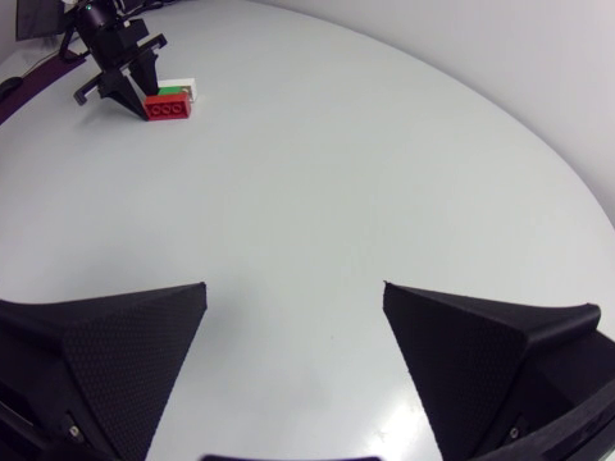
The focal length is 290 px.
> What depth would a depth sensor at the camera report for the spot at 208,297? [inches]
9.6
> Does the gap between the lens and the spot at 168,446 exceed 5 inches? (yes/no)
yes
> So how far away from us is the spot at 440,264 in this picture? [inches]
11.3
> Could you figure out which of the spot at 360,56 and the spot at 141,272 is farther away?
spot at 360,56
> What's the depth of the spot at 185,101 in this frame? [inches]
13.4
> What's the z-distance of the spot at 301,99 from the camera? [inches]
16.0
